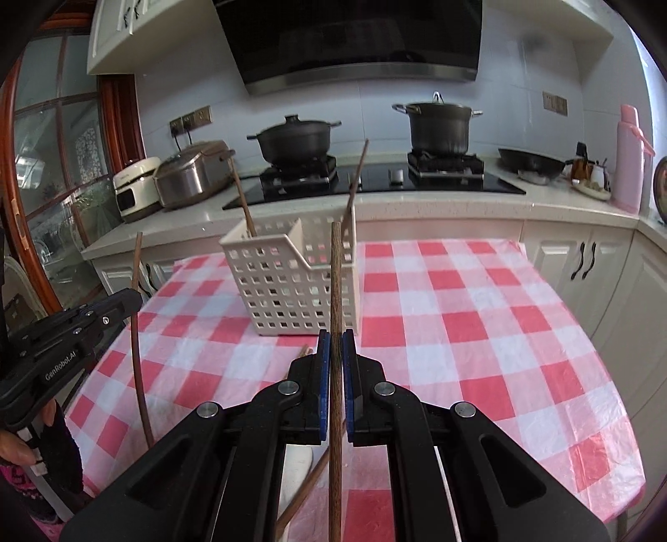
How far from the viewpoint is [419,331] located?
1.046 feet

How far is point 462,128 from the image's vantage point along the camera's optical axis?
58.9 cm

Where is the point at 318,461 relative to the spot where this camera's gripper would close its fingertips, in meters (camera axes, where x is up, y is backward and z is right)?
(-0.132, -0.060, -0.016)

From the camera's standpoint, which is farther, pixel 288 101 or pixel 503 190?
pixel 288 101

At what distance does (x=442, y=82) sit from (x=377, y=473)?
3.961ft

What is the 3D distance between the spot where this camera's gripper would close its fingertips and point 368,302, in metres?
0.260

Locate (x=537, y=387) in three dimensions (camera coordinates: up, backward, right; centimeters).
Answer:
(-12.7, -20.4, 22.9)

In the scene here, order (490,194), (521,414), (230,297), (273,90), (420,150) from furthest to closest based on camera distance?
(273,90) → (420,150) → (490,194) → (230,297) → (521,414)

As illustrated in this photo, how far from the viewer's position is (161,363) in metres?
0.309

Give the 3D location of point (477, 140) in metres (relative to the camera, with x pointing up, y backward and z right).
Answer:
(0.586, -0.882, 0.616)

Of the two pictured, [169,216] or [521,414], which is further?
[169,216]

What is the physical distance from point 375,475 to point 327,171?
71.5 centimetres

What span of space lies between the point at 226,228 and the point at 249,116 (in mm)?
702

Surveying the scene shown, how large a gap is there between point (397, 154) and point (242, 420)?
109.1 cm

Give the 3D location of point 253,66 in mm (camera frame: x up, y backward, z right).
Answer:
(777, -688, -304)

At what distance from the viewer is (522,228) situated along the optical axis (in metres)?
0.496

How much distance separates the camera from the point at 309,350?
311mm

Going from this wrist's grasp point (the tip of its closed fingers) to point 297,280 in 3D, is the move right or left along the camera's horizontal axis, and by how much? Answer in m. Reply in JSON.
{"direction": "left", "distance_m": 0.043}

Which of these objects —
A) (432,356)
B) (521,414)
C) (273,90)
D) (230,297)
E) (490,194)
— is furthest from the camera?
(273,90)

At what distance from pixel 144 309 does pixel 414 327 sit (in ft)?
1.728

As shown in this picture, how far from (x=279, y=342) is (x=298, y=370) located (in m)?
0.255

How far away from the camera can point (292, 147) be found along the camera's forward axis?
669 millimetres

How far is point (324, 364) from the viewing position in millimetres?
93

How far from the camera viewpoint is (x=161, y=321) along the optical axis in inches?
15.69

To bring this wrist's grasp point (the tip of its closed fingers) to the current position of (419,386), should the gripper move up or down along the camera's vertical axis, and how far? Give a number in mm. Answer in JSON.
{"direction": "down", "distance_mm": 83}

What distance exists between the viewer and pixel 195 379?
11.14 inches

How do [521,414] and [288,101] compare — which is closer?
[521,414]
